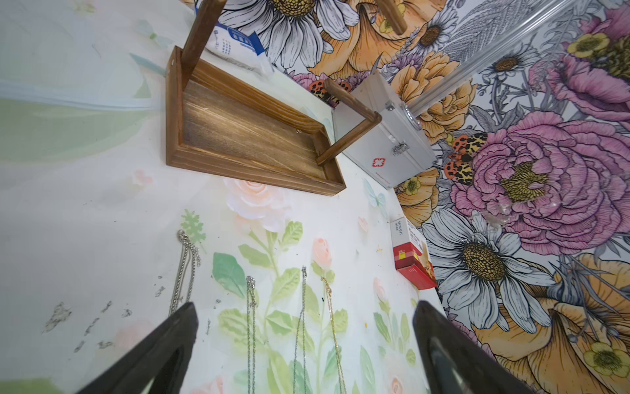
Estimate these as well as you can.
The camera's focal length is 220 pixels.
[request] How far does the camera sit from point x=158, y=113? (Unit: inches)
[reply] 10.4 in.
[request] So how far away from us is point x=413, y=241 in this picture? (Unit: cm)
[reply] 54.5 cm.
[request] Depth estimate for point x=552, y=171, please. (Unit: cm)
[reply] 56.0 cm.
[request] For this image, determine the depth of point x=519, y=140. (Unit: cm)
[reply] 61.2 cm.
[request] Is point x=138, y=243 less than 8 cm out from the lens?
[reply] No.
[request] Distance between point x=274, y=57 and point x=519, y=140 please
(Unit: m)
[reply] 0.697 m.
